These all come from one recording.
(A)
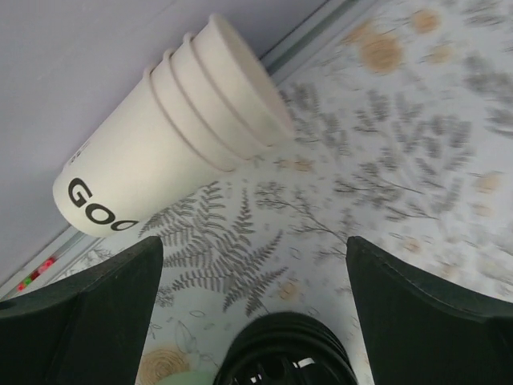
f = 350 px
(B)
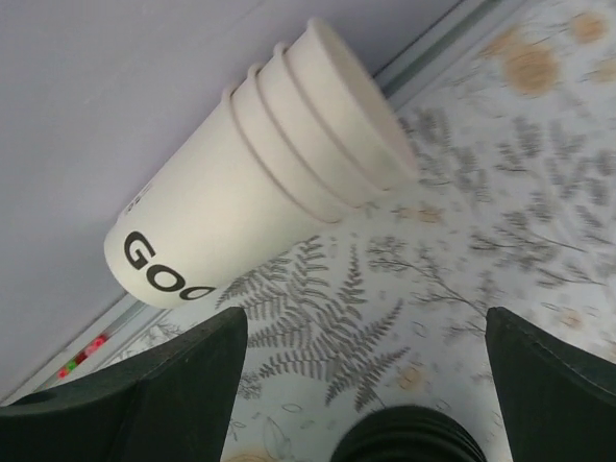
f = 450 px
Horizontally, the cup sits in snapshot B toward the left.
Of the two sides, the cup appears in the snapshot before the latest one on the left.
